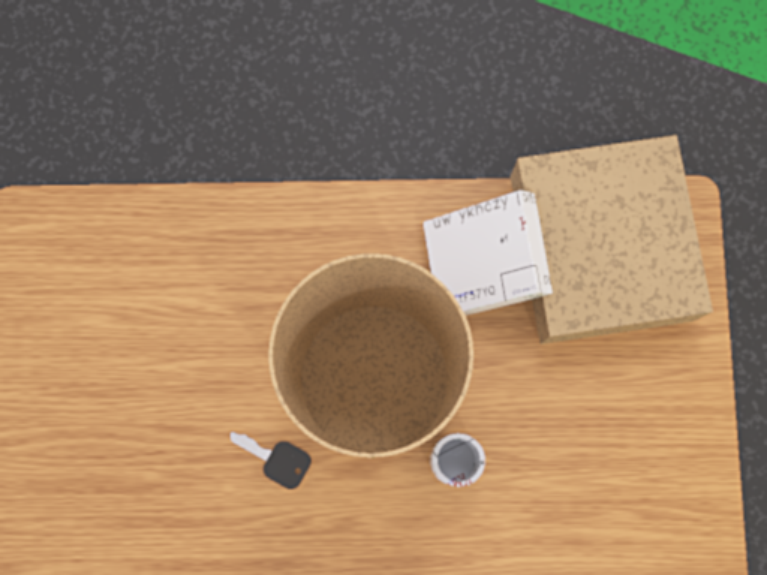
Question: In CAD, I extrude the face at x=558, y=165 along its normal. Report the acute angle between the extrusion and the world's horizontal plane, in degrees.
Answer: Approximately 90 deg

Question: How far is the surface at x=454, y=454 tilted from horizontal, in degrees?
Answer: Approximately 0 deg

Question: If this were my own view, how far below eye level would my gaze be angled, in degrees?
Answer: Approximately 80 deg

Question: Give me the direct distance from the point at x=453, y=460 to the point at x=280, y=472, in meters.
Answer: Approximately 0.11 m

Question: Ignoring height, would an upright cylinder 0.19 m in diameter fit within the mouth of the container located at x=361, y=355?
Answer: No

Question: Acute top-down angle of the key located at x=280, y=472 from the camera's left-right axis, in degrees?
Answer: Approximately 29 deg

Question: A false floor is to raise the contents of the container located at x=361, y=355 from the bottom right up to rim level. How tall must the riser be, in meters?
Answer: Approximately 0.15 m

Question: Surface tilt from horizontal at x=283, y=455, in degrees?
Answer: Approximately 0 deg

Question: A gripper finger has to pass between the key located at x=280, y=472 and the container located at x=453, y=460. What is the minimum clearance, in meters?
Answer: Approximately 0.08 m

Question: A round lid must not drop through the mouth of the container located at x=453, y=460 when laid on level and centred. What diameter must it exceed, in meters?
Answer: Approximately 0.03 m

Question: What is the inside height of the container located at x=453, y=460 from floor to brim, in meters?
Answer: Approximately 0.03 m

